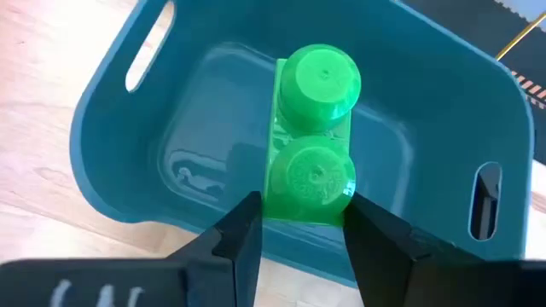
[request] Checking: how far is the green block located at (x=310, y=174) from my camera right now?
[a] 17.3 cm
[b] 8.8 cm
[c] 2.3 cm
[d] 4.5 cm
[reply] b
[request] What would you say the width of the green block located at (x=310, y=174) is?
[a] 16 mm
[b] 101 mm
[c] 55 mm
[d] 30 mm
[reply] d
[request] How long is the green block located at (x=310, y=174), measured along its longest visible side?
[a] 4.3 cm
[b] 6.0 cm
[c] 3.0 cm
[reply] b
